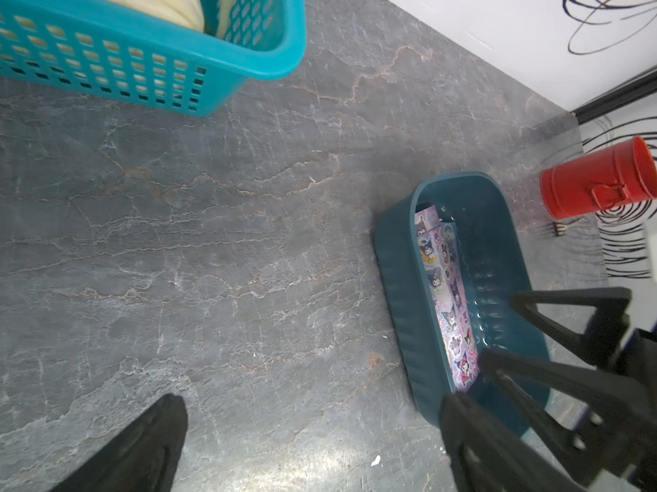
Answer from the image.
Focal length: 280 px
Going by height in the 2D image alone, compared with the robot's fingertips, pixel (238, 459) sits lower.
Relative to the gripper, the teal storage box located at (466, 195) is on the right.
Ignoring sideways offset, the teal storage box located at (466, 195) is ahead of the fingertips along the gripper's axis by 0.255 m.
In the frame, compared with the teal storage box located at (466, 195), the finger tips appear lower.
